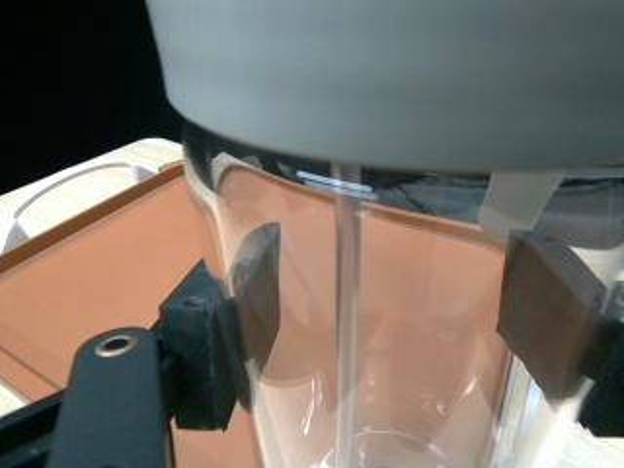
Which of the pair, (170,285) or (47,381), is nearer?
(47,381)

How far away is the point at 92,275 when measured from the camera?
0.742ft

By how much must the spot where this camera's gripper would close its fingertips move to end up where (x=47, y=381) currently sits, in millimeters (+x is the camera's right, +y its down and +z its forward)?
(-119, 49, 58)

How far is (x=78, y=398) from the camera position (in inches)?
2.27

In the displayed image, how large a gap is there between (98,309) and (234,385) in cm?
15.0

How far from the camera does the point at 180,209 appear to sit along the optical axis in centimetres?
27.6

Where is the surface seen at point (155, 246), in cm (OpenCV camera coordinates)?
(-8.7, 0.7, 24.6)

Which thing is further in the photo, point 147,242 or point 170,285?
point 147,242

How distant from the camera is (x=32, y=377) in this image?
0.547 feet

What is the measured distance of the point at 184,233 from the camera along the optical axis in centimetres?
25.6

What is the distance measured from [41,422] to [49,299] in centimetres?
16.9

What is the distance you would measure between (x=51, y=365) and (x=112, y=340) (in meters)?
0.138

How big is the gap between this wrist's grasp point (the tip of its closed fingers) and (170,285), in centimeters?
14.2

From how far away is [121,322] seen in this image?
199 millimetres

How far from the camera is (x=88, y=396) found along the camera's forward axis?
5.8 cm

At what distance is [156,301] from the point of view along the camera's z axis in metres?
0.211

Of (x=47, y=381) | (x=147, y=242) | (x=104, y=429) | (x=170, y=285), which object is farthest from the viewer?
(x=147, y=242)

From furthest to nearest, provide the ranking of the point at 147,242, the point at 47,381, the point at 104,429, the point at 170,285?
the point at 147,242
the point at 170,285
the point at 47,381
the point at 104,429

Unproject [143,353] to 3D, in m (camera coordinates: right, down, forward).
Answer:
(-0.025, 0.018, 0.066)

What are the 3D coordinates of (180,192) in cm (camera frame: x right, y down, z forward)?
(-8.6, -2.8, 29.0)

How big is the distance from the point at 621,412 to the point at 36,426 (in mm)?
96

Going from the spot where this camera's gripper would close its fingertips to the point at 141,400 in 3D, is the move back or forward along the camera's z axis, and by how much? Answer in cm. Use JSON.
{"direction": "back", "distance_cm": 5.4}

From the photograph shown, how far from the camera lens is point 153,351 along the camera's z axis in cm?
6.7

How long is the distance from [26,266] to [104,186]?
28.4 cm

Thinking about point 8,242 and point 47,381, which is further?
point 8,242
